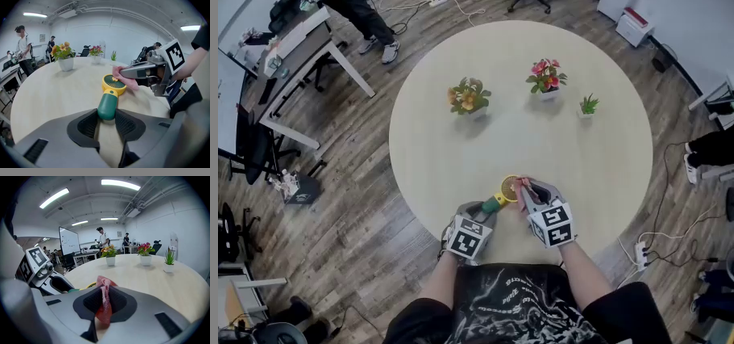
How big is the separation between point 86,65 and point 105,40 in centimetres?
268.8

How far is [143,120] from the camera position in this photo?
4.8cm

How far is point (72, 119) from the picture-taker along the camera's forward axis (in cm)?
5.4

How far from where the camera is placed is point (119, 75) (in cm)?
16.4

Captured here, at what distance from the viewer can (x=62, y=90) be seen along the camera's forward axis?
0.482 feet

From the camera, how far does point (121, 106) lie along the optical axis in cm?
13.4

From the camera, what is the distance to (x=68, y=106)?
0.109 metres

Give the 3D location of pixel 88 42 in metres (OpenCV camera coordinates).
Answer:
(-0.870, -2.227, 2.250)

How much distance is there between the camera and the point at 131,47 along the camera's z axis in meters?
2.100

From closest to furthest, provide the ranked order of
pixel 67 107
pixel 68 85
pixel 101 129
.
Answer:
pixel 101 129
pixel 67 107
pixel 68 85

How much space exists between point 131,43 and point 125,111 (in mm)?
3075

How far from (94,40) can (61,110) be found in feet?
10.309

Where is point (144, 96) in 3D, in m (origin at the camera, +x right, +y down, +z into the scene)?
(0.165, 0.054, 0.181)

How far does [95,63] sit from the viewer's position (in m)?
0.430

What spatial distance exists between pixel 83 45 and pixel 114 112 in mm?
3378

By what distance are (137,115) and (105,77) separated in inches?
5.12

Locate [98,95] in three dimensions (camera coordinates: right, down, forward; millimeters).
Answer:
(-21, 34, 157)

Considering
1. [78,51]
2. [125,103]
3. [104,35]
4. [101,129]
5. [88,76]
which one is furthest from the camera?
[78,51]

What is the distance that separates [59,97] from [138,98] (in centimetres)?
26.3

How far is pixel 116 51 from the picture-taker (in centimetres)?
234.1

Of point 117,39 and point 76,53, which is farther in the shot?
point 76,53

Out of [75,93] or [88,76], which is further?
[88,76]

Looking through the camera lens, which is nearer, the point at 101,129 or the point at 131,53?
the point at 101,129
